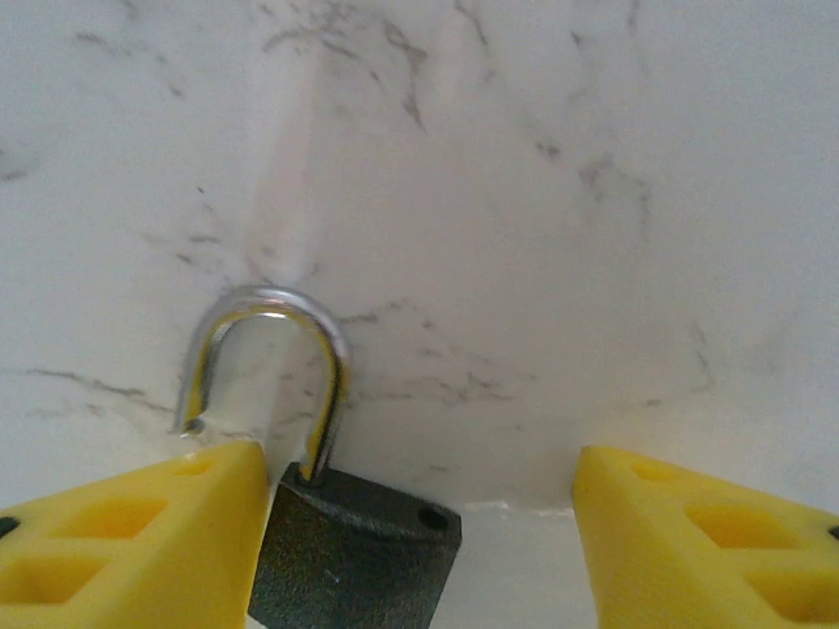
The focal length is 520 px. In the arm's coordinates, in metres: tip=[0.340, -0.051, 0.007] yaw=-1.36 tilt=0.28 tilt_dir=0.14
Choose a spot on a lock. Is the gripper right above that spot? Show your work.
Lock: at (357, 553)
Where the gripper would land: (423, 472)
Gap right in the image ≈ -0.010 m
Gap up in the image ≈ -0.006 m
Image right, in the arm's axes = (cos(yaw), sin(yaw)) = (cos(-1.36), sin(-1.36)) = (0.209, -0.978)
Image up, in the arm's axes = (-sin(yaw), cos(yaw)) = (0.978, 0.209)
Move = gap right · image right + gap up · image up = -0.010 · (0.209, -0.978) + (-0.006) · (0.978, 0.209) = (-0.008, 0.009) m
New position = tip + move = (0.340, -0.051) + (-0.008, 0.009) = (0.332, -0.042) m
Distance to move = √((-0.008)² + 0.009²) = 0.012 m
Lined up (within 0.02 m)? 0.012 < 0.02, so yes
